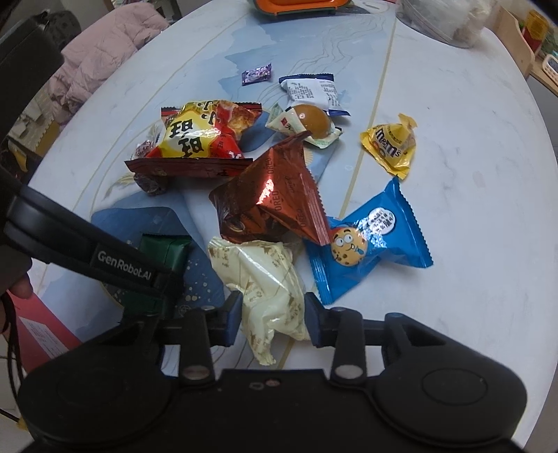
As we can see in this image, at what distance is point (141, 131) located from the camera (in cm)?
27.9

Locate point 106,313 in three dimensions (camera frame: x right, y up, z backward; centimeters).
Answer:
(-15.9, -7.2, -20.2)

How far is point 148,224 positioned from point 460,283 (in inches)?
11.39

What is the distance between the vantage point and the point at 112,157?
270 mm

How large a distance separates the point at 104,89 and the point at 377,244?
507 mm

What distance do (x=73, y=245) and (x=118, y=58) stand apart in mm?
909

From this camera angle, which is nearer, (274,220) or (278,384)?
(278,384)

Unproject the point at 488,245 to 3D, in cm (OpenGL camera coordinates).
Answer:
(20.1, -0.7, -18.3)

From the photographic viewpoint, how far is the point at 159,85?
31.2 cm

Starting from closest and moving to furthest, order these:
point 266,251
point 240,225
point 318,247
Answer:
point 266,251 < point 240,225 < point 318,247

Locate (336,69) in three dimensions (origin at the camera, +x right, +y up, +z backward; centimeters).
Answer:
(8.1, 22.0, -28.1)

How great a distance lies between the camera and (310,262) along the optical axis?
0.200 metres

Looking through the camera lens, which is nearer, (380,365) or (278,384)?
(278,384)

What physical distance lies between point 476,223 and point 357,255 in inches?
5.63

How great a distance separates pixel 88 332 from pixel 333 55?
45.5 cm

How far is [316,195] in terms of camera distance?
164mm

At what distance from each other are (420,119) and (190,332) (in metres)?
0.303

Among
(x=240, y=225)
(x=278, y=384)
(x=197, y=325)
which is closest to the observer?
(x=278, y=384)

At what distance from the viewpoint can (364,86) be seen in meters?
0.266

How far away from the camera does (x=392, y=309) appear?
17.9 centimetres

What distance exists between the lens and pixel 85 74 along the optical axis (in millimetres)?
593

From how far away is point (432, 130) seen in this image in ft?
0.765
